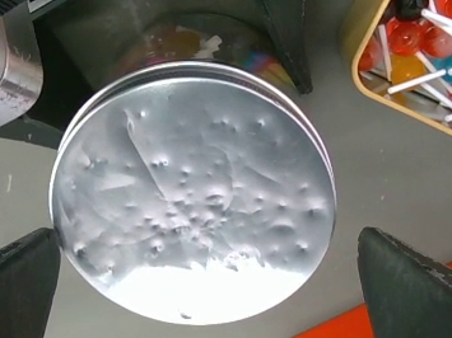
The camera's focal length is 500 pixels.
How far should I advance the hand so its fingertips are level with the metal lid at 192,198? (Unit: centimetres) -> 0.8 cm.
